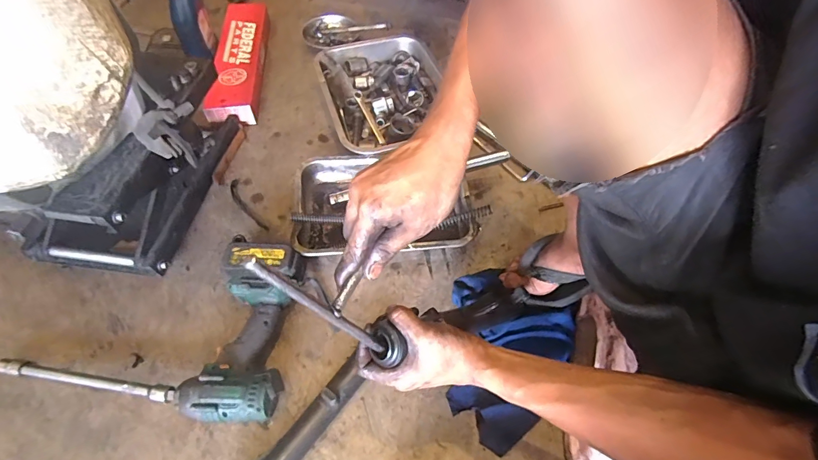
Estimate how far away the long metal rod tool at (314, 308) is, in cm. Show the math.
Opposite edges: (246, 261), (384, 351)
True span parallel to the image plane ~ 13.3 cm
Span in pixels = sqrt((384 - 246)**2 + (351 - 261)**2) = 165 px
Focal length ~ 400 px
Depth = focal length * true span / span in pixels = 400 * 13.3 / 165 = 32.2 cm
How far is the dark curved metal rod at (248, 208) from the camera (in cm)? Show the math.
Opposite edges: (233, 179), (266, 231)
True span parallel to the image plane ~ 11.7 cm
Span in pixels = sqrt((266 - 233)**2 + (231 - 179)**2) = 62 px
Depth = focal length * true span / span in pixels = 400 * 11.7 / 62 = 75.5 cm
